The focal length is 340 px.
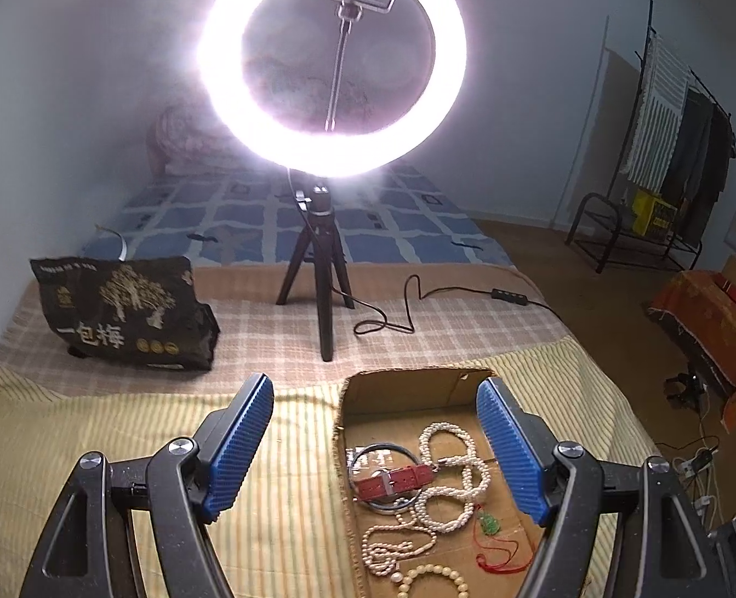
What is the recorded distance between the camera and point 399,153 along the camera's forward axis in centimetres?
33.0

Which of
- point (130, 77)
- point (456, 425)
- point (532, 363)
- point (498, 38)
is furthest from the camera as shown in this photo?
point (498, 38)

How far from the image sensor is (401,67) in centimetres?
27.5

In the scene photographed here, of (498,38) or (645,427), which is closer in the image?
(645,427)

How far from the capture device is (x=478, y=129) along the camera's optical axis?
5.155 ft

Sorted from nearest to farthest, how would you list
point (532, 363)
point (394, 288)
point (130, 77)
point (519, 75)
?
1. point (532, 363)
2. point (394, 288)
3. point (130, 77)
4. point (519, 75)

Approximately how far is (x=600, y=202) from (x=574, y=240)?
0.353 metres

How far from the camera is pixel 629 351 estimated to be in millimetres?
1054

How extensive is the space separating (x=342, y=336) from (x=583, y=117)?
2120 millimetres

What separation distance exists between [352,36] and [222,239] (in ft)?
1.589

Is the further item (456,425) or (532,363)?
(532,363)

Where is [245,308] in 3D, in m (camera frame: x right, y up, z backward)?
(-0.174, -0.014, -0.461)

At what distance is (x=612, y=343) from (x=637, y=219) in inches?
43.89

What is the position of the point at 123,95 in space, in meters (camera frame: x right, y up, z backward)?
(-0.666, 0.545, -0.608)

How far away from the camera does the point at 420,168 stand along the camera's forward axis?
1.653m

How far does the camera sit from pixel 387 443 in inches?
12.29

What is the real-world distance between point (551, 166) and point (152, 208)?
2073 millimetres

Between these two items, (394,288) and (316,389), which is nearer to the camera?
(316,389)

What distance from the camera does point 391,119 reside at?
0.309m

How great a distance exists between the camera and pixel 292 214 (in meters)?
0.782

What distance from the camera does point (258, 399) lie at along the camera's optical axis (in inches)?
4.07

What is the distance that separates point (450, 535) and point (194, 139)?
44.73 inches

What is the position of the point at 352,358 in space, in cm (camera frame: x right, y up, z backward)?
(-2.0, -7.5, -41.9)
